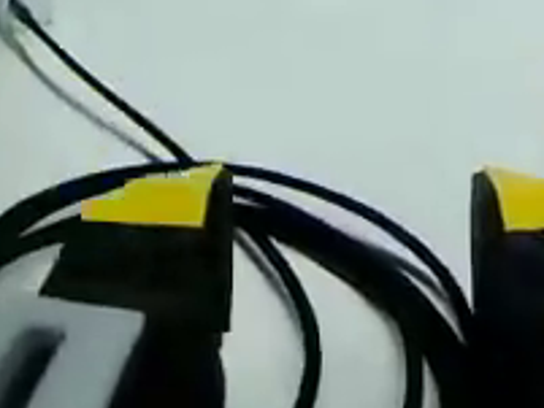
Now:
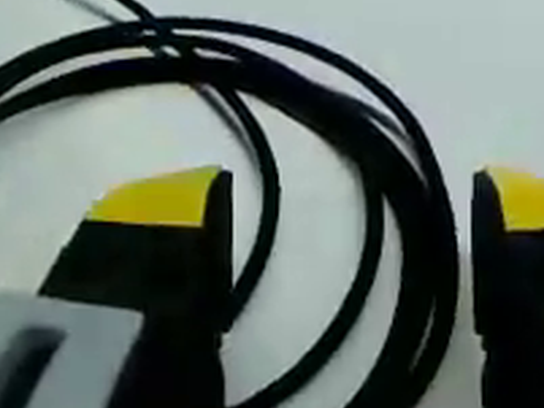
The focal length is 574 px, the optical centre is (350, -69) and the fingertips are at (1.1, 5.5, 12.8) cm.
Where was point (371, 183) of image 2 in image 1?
[409, 341]
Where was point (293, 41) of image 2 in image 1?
[326, 193]
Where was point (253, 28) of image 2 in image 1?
[284, 174]
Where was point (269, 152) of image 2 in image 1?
[307, 304]
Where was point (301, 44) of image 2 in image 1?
[334, 196]
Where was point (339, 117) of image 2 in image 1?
[373, 270]
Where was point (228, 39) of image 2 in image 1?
[258, 180]
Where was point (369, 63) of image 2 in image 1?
[402, 214]
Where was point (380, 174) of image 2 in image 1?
[418, 331]
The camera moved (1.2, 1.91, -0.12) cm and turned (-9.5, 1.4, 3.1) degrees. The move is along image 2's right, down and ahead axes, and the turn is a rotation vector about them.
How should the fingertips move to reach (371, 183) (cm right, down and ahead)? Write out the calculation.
Same point in image 1: (409, 341)
Lens distortion: too large to triangulate
Estimated depth ≈ 14.0 cm
Right of the camera ≈ 0.5 cm
Down from the camera ≈ 6.6 cm
Offset = (right, down, depth) - fingertips = (0.5, 6.6, 14.0) - (1.1, 5.5, 12.8) = (-0.6, 1.1, 1.2) cm
Between the fingers? maybe
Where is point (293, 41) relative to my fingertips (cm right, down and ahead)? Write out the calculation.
Same point in image 1: (326, 193)
Lens distortion: too large to triangulate
Estimated depth ≈ 18.7 cm
Right of the camera = (x - centre x) * depth / focal length = (293 - 350) * 18.7 / 574 = -1.9 cm
Down from the camera = (y - centre y) * depth / focal length = (41 - (-69)) * 18.7 / 574 = 3.6 cm
Offset = (right, down, depth) - fingertips = (-1.9, 3.6, 18.7) - (1.1, 5.5, 12.8) = (-3.0, -1.9, 5.9) cm
Between the fingers? no
